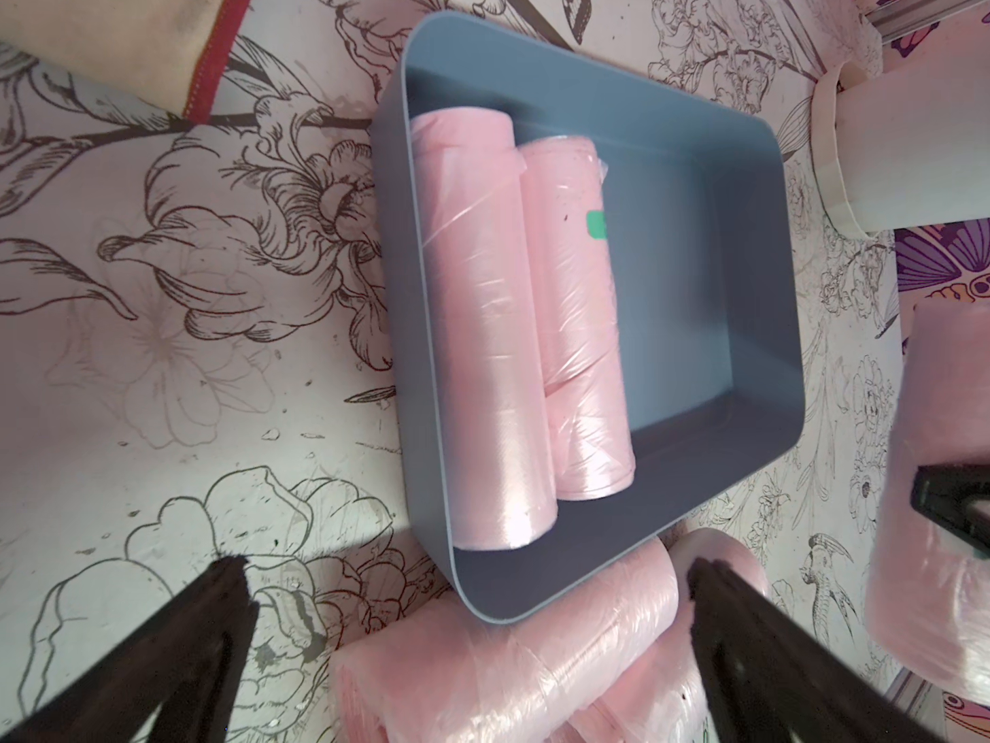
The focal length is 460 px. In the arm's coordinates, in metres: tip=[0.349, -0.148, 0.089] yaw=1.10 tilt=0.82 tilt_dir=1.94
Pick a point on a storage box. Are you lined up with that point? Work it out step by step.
Storage box: pixel (696, 217)
Where the gripper would land if lowered straight down: (342, 504)
Offset right in the picture ~ 0.227 m
Offset up in the picture ~ 0.139 m
Picture right, in the arm's axes = (cos(yaw), sin(yaw)) = (cos(1.10), sin(1.10)) = (0.454, 0.891)
Picture up, in the arm's axes = (-sin(yaw), cos(yaw)) = (-0.891, 0.454)
Move = offset right * picture right + offset up * picture up = 0.227 * (0.454, 0.891) + 0.139 * (-0.891, 0.454) = (-0.021, 0.265) m
Target = tip + move = (0.349, -0.148) + (-0.021, 0.265) = (0.328, 0.117) m
Length of the move = sqrt((-0.021)**2 + 0.265**2) = 0.266 m
Lined up (within 0.02 m)? 0.266 >= 0.02, so no
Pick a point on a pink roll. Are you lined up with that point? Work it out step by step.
Pink roll: pixel (574, 293)
Where the gripper would land if lowered straight down: (342, 504)
Offset right in the picture ~ 0.065 m
Offset up in the picture ~ 0.069 m
Picture right, in the arm's axes = (cos(yaw), sin(yaw)) = (cos(1.10), sin(1.10)) = (0.454, 0.891)
Picture up, in the arm's axes = (-sin(yaw), cos(yaw)) = (-0.891, 0.454)
Move = offset right * picture right + offset up * picture up = 0.065 * (0.454, 0.891) + 0.069 * (-0.891, 0.454) = (-0.032, 0.089) m
Target = tip + move = (0.349, -0.148) + (-0.032, 0.089) = (0.317, -0.059) m
Length of the move = sqrt((-0.032)**2 + 0.089**2) = 0.095 m
Lined up (within 0.02 m)? 0.095 >= 0.02, so no
